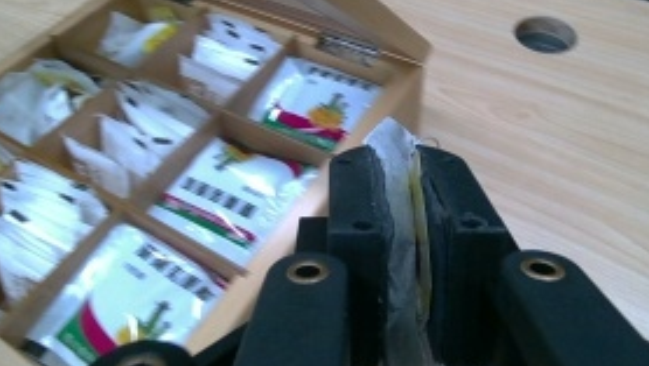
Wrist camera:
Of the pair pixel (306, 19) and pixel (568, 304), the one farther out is pixel (306, 19).
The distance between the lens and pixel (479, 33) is 40.4cm.
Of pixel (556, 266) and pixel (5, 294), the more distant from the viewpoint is pixel (5, 294).
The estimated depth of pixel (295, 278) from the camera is 7.0cm.
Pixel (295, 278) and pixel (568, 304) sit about 3.5cm from each other.
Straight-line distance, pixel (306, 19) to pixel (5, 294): 20.7cm.
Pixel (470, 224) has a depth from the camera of 7.7cm.
